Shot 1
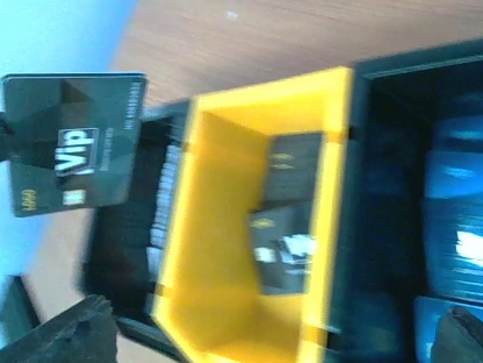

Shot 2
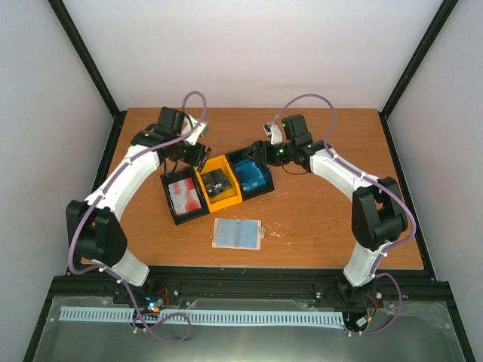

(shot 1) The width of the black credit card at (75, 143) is 55 mm.
